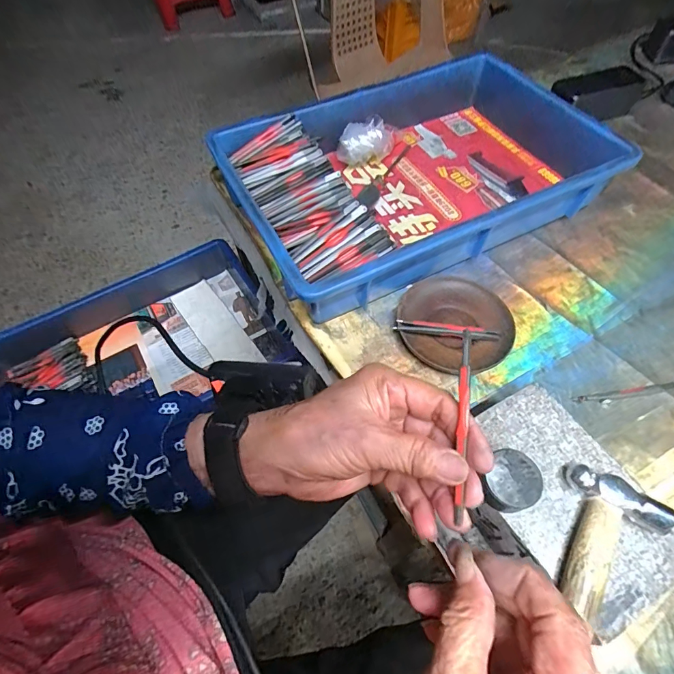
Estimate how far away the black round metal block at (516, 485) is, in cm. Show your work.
Edge pixels: (509, 448), (509, 513)
Actual size across the view ≈ 4.4 cm
Size in pixels = 513 − 448 = 65 px
Focal length ≈ 390 px
Depth = focal length × actual size ÷ size in pixels = 390 × 4.4 ÷ 65 = 26.4 cm
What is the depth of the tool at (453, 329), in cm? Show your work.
Edge pixels: (393, 325), (500, 336)
Actual size across the view ≈ 10.8 cm
Size in pixels = √((500 − 393)² + (336 − 325)²) = 108 px
Depth = focal length × actual size ÷ size in pixels = 390 × 10.8 ÷ 108 = 39.0 cm
